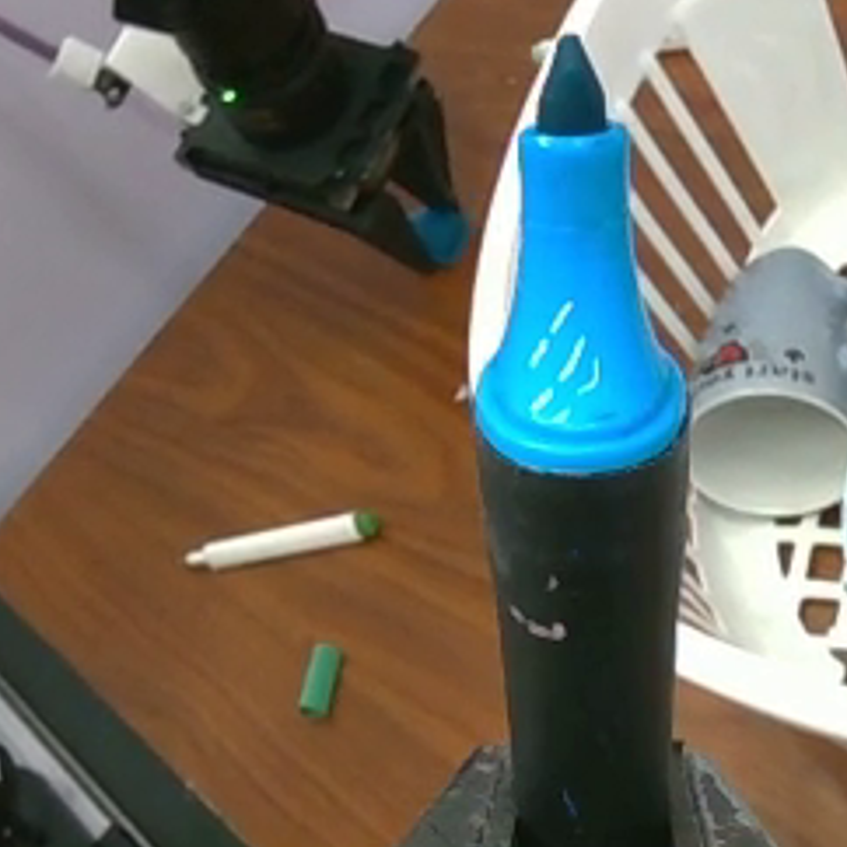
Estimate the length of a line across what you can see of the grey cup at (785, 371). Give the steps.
Physical size ≈ 9.8 cm
Edges: (744, 513), (818, 261)
Apparent size = √((818 - 744)² + (513 - 261)²) = 263 px
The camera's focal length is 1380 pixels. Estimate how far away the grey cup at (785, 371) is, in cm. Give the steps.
Distance = focal length × physical size / apparent size = 1380 × 9.8 / 263 = 51.4 cm
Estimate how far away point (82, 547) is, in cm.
71.6
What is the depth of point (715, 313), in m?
0.53
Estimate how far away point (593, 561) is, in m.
0.10
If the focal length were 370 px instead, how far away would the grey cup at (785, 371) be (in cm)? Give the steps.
Distance = focal length × physical size / apparent size = 370 × 9.8 / 263 = 13.8 cm
